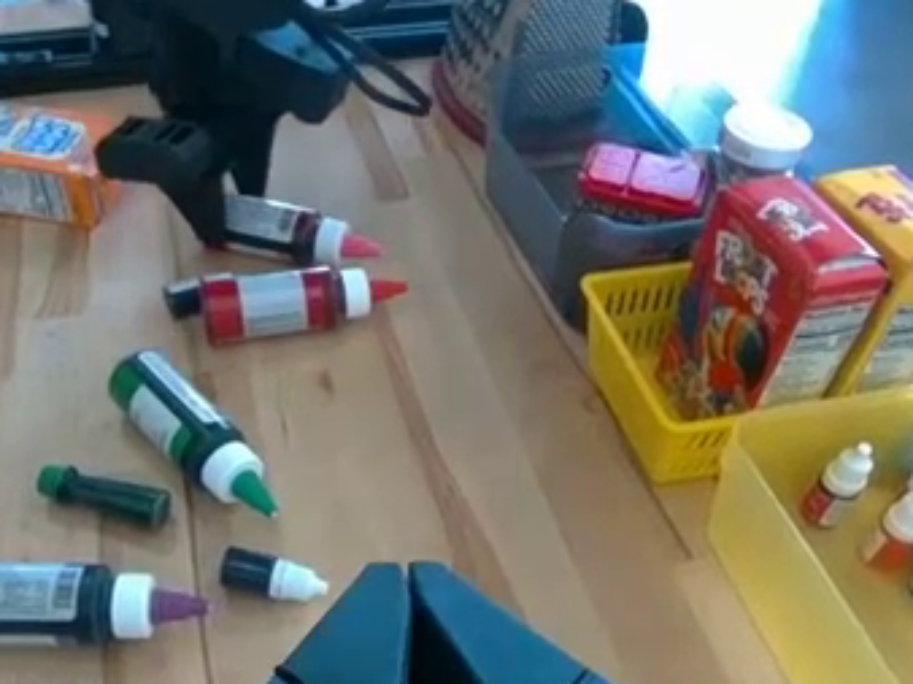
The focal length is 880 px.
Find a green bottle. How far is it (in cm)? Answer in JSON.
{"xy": [176, 420], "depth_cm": 42.8}
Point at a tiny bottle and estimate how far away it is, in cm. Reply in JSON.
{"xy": [911, 517], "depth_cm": 38.4}
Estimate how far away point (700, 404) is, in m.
0.443
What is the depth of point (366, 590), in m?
0.096
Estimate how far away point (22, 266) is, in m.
0.558
